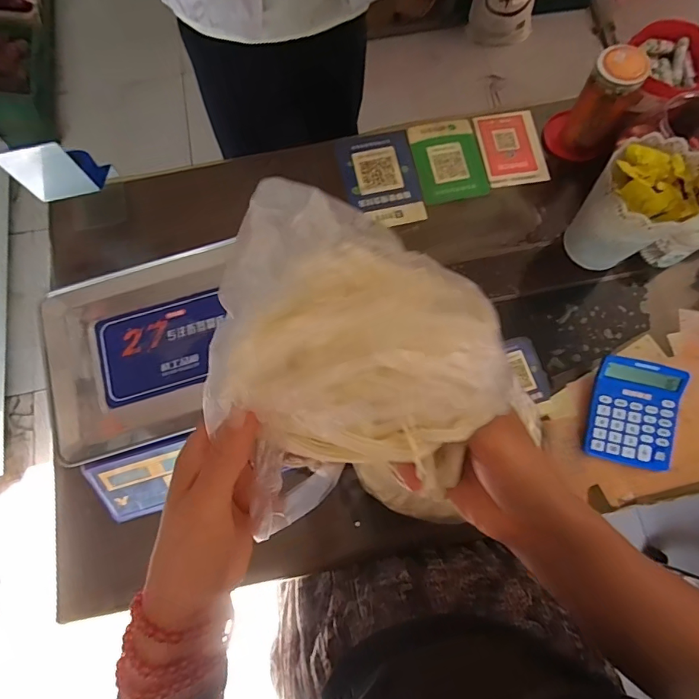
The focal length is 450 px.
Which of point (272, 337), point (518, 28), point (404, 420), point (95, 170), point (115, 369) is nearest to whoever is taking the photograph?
point (404, 420)

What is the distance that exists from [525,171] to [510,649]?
70.6 centimetres

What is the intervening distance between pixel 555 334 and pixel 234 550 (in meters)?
0.602

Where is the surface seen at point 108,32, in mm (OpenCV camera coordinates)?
(-1001, -1315, 1861)

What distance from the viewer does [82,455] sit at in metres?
0.567

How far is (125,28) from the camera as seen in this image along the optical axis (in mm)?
1878

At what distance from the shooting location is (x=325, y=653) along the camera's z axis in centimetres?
43.6

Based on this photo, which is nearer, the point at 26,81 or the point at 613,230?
the point at 613,230

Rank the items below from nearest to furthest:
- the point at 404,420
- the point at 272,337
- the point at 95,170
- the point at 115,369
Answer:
the point at 404,420
the point at 272,337
the point at 115,369
the point at 95,170

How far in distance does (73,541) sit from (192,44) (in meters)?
0.910

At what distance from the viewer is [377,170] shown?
78.7 cm

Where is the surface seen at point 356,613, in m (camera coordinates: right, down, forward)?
(0.007, 0.262, 0.446)

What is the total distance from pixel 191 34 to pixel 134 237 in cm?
40.6

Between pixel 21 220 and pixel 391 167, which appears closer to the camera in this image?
pixel 391 167

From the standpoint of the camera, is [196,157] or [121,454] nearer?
[121,454]

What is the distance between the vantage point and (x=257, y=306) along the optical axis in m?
0.231

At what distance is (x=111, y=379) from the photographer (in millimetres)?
586

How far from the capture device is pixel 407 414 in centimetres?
21.1

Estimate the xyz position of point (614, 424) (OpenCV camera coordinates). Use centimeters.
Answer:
(37.8, 10.7, 63.9)

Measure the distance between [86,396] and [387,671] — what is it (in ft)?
1.579

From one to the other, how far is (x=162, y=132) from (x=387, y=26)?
100.5 cm

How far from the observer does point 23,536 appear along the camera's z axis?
1.420 m

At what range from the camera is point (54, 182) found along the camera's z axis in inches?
25.71
